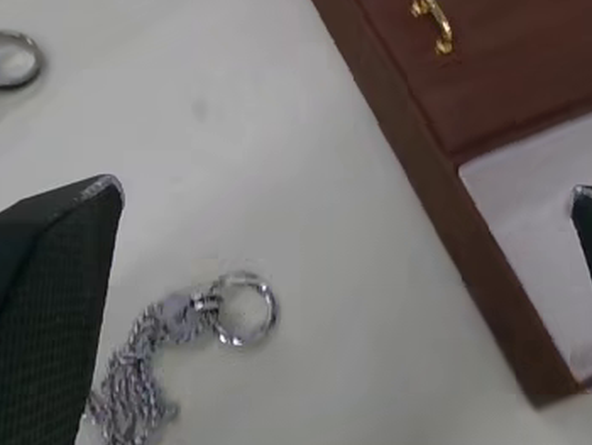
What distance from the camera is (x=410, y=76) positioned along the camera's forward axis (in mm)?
196

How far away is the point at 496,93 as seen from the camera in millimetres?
198

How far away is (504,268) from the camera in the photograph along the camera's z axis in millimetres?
172

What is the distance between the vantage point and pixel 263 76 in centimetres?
22.2

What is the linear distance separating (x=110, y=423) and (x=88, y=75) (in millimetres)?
111

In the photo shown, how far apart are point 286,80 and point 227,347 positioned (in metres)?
0.091

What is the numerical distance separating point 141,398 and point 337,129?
10.0 centimetres

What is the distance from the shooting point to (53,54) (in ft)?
0.725

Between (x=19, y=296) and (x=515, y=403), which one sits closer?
(x=19, y=296)

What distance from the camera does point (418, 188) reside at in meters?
0.203

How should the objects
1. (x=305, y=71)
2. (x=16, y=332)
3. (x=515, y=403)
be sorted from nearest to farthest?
(x=16, y=332) → (x=515, y=403) → (x=305, y=71)

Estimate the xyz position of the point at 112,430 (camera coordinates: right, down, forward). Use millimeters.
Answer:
(-47, 52, 175)

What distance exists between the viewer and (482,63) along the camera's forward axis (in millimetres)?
202

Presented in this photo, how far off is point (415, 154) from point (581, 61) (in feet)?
0.209

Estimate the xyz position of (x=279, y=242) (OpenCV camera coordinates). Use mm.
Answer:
(-5, 6, 198)

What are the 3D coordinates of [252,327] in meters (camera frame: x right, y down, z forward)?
(-0.012, 0.029, 0.188)

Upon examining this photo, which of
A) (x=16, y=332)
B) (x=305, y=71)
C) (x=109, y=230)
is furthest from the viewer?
(x=305, y=71)

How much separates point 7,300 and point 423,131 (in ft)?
0.475

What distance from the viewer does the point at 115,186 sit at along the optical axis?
102 mm

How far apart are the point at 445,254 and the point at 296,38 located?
9.2 centimetres

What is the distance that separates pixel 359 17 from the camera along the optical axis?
204 millimetres

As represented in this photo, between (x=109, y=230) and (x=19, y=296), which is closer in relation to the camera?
(x=19, y=296)

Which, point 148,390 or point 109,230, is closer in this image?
point 109,230
